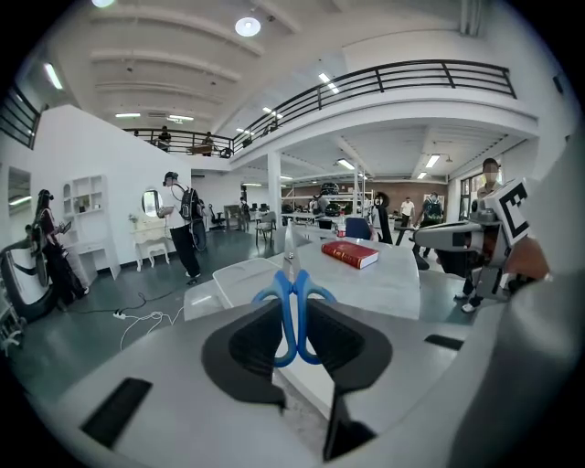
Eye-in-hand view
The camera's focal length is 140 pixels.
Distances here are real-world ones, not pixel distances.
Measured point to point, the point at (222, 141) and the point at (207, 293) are 21.1 ft apart.
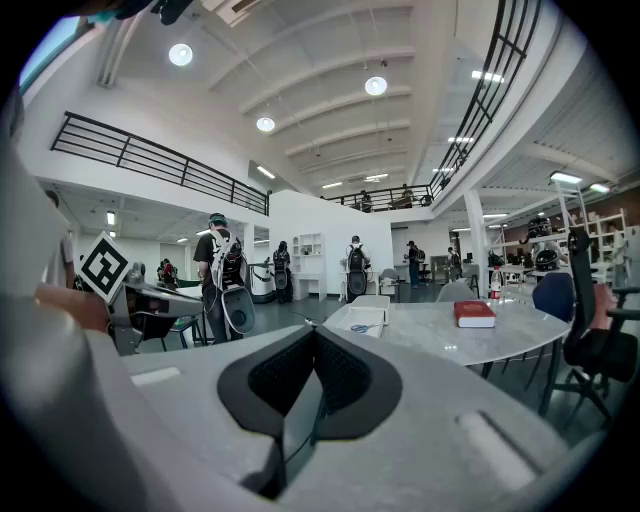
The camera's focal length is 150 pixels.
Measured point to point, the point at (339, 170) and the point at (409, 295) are 21.2 ft apart.
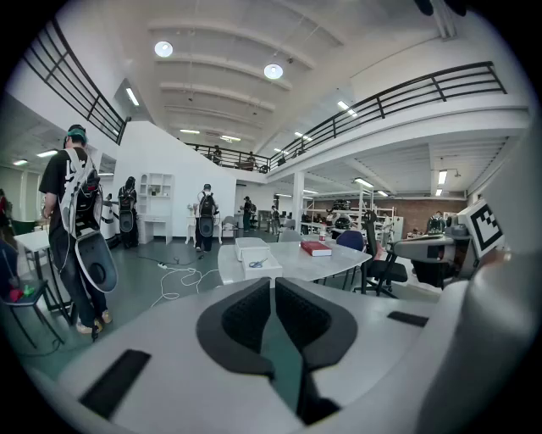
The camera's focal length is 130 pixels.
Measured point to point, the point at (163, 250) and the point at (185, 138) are 20.8 ft apart.
